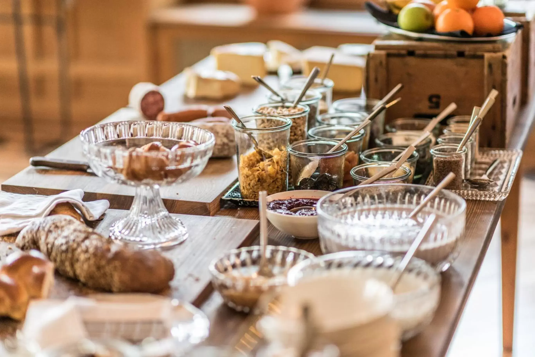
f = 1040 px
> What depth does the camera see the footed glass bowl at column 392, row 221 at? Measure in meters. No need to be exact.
1.6
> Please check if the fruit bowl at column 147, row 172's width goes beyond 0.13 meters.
Yes.
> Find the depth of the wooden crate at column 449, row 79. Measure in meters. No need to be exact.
2.2
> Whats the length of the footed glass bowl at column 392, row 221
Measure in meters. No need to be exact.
0.2
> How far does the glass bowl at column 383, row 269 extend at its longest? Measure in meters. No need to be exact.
0.2
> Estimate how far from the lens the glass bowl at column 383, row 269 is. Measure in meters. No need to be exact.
1.4
